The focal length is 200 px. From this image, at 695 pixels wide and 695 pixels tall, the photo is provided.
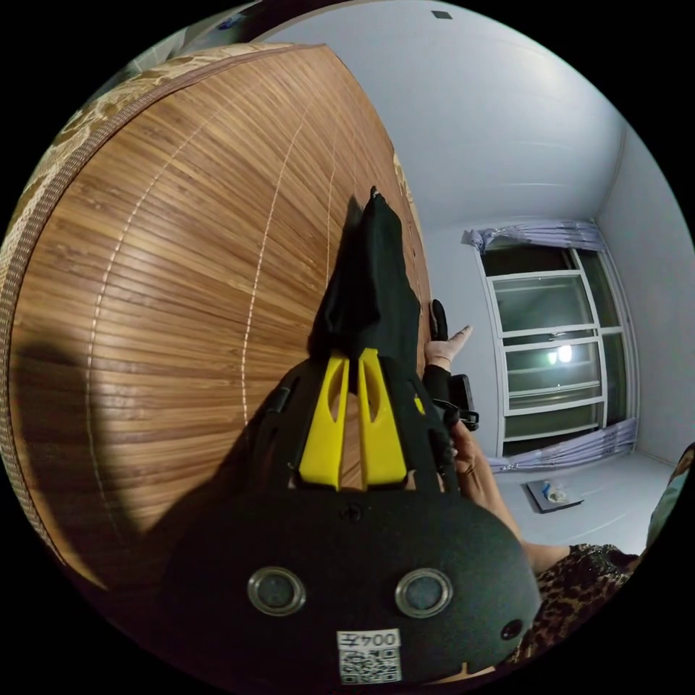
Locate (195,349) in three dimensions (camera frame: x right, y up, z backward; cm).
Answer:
(-8.3, 0.2, -9.0)

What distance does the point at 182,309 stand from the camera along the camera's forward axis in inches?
3.24

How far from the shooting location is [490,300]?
2.55m

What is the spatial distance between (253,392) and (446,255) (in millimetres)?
3615

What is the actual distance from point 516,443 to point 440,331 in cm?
237.7

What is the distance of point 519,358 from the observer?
7.674ft

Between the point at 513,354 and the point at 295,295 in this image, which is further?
the point at 513,354

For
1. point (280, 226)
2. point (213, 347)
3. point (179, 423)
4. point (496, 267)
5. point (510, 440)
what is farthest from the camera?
point (496, 267)

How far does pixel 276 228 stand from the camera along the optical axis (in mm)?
147

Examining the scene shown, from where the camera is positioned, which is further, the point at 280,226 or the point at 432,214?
the point at 432,214

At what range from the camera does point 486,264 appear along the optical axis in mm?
2690

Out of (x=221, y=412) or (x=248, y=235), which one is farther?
(x=248, y=235)

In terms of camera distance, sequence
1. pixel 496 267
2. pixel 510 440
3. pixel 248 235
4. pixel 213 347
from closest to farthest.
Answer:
pixel 213 347
pixel 248 235
pixel 510 440
pixel 496 267

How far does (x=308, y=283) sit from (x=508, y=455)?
3.42 m

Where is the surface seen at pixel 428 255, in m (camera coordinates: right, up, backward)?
(1.290, 1.633, -3.023)

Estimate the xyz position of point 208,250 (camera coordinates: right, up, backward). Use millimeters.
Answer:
(-84, 61, -94)

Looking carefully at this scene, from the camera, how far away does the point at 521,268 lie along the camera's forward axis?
241.0 cm

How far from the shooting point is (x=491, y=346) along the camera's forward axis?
246.2 centimetres

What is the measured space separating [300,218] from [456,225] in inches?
153.42

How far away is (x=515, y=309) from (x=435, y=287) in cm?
130.4

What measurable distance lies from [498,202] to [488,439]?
3598mm

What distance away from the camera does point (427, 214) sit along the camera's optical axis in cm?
288.0

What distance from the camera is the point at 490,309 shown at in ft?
8.30
